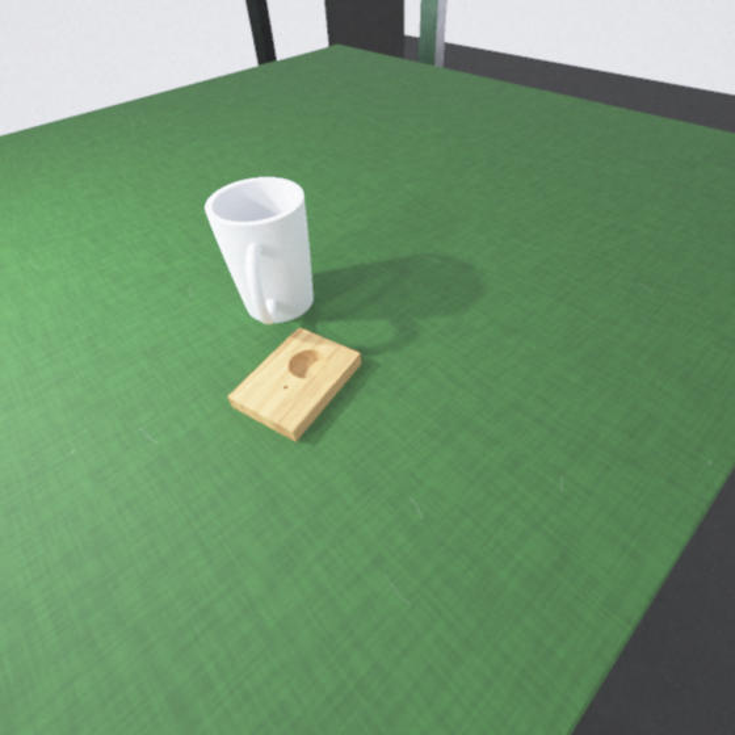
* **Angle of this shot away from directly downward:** 42°
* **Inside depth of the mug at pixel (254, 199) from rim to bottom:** 4 inches
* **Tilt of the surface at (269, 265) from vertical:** 4°
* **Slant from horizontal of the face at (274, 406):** 0°
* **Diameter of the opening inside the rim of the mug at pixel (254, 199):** 3 inches
